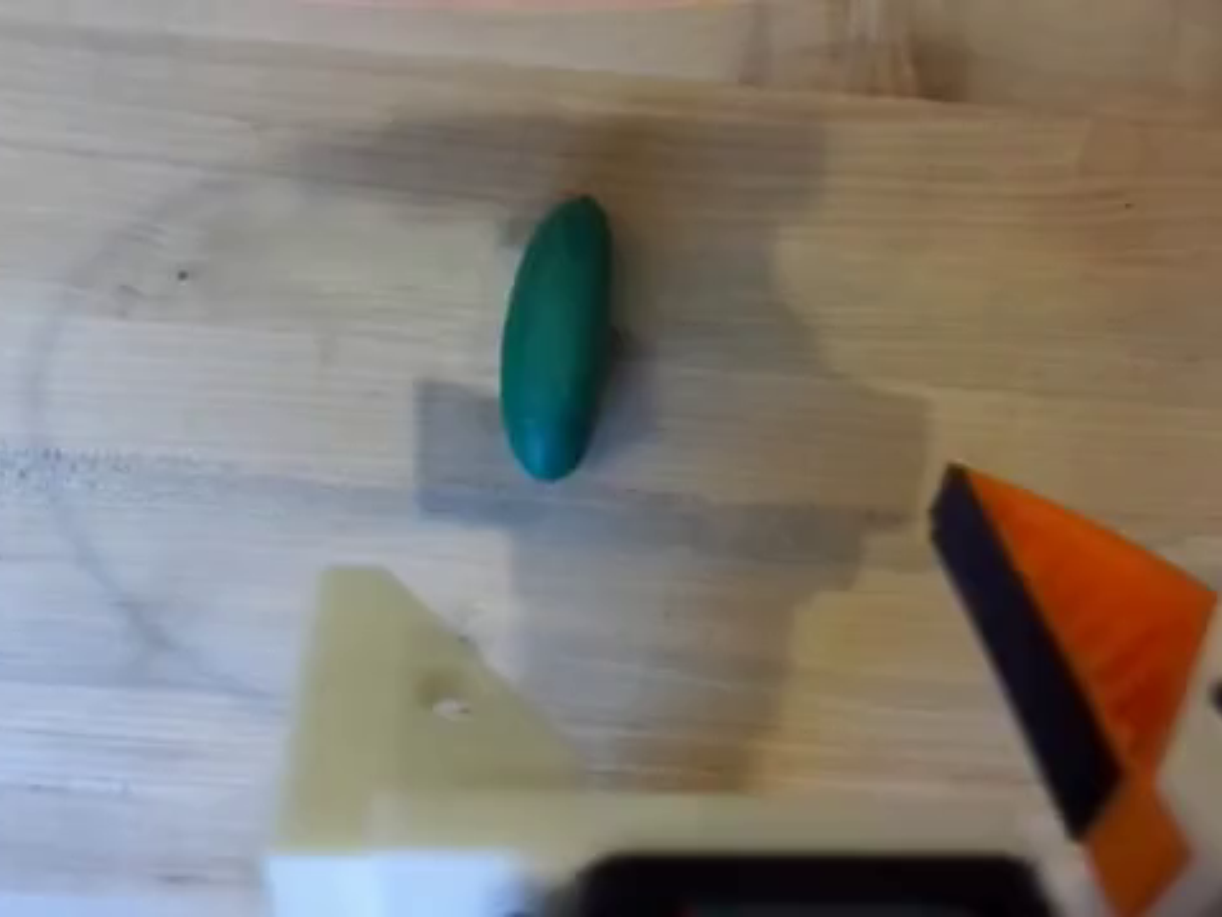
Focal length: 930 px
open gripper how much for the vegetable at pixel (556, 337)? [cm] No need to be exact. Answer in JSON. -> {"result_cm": 4}
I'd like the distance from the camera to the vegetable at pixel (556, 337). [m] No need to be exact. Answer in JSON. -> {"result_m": 0.29}
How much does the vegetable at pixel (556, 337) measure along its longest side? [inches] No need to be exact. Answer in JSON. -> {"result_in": 4}
